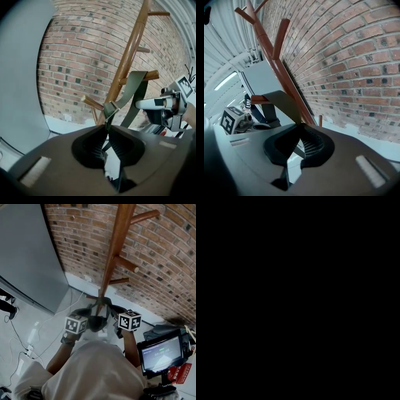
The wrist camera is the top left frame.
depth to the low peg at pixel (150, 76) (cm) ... 8.7
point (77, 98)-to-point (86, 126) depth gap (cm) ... 20.0
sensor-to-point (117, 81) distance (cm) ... 14.6
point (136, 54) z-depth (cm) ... 36.0
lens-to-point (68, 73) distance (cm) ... 44.3
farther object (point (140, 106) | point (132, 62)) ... point (132, 62)
